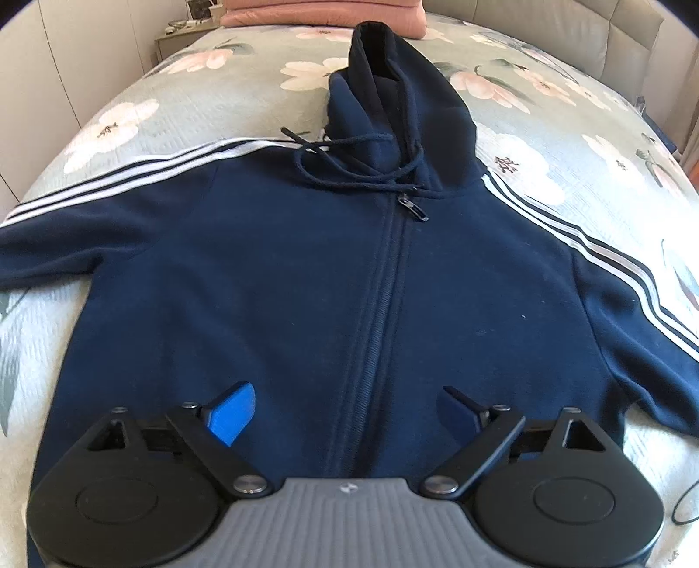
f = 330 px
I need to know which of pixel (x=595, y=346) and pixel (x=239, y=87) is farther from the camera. pixel (x=239, y=87)
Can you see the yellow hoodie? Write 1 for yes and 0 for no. 0
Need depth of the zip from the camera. 24.6 centimeters
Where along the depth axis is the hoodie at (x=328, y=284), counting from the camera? 25.2 centimeters
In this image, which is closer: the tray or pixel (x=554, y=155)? I can't find the tray in this picture.
